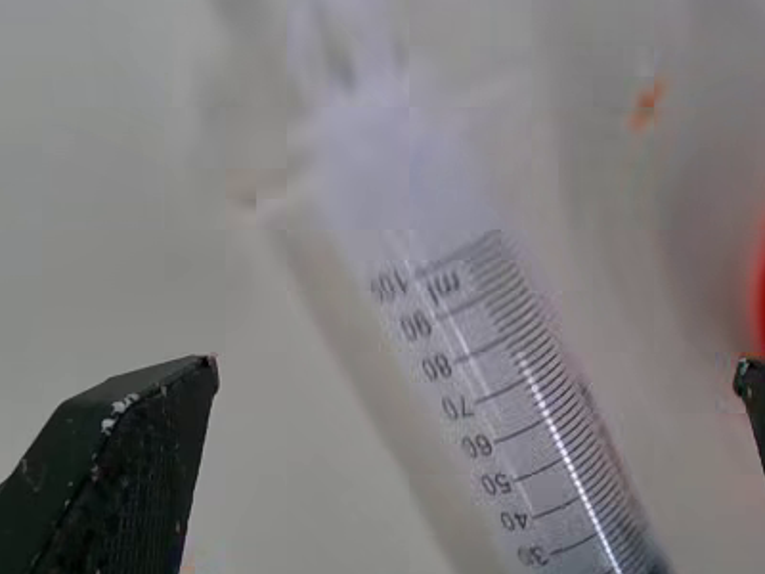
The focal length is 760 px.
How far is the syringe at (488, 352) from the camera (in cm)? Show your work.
Real span ≈ 3.3 cm
Endpoints: (417, 390), (552, 320)
Span in pixels = √((552 - 417)² + (390 - 320)²) = 152 px
Distance = focal length × real span / span in pixels = 760 × 3.3 / 152 = 16.5 cm
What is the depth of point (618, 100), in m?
0.18
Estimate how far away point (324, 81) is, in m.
0.15
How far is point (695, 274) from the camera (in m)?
0.20
